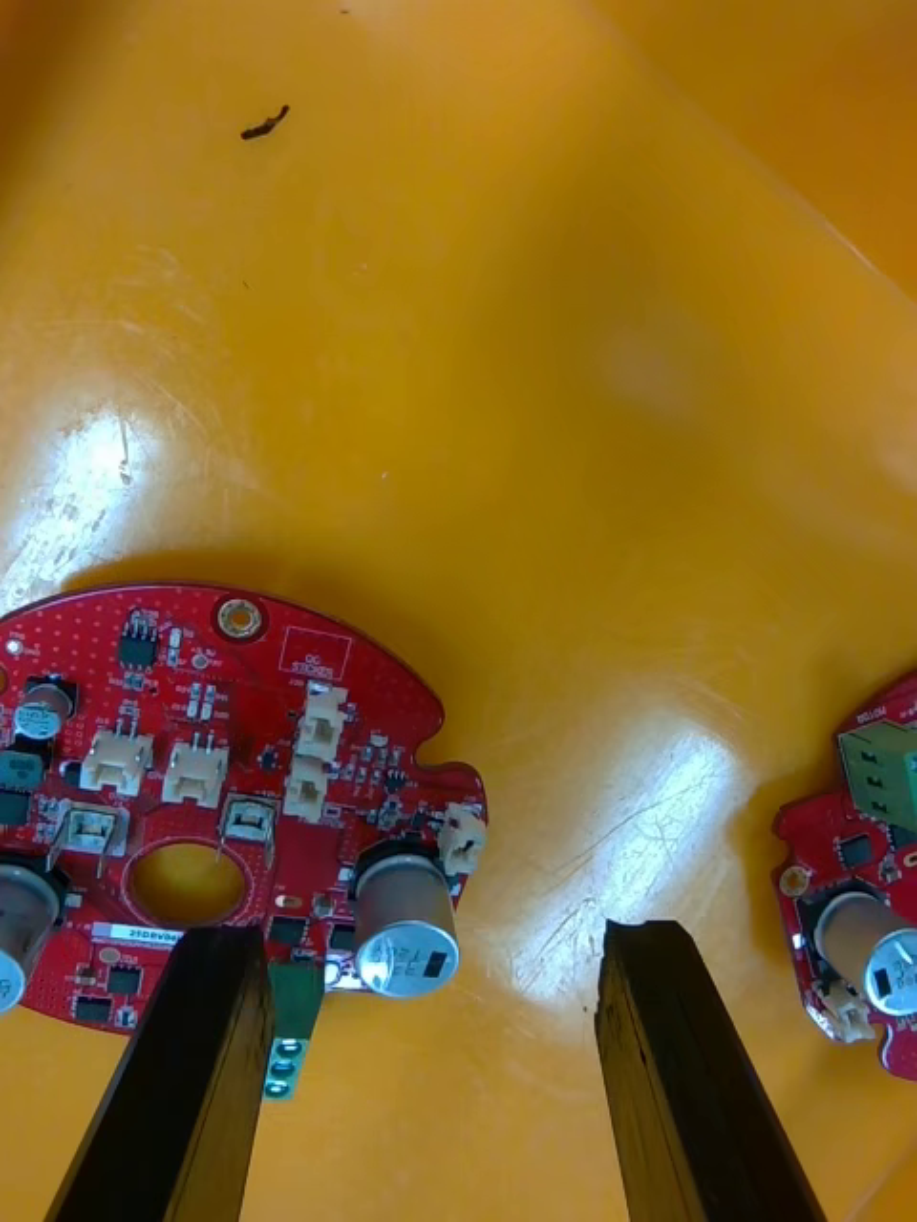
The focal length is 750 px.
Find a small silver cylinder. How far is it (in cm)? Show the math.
Pixel: (405, 930)
Endpoints: (356, 926), (453, 926)
Span in the image = 453 - 356 = 97 px
Physical span: about 1.5 cm
Distance from the camera = focal length * physical span / span in the image = 750 * 1.5 / 97 = 11.6 cm
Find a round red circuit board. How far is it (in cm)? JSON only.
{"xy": [142, 676], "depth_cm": 10.8}
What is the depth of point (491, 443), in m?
0.121
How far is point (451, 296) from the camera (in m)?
0.114
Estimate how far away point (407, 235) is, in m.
0.111
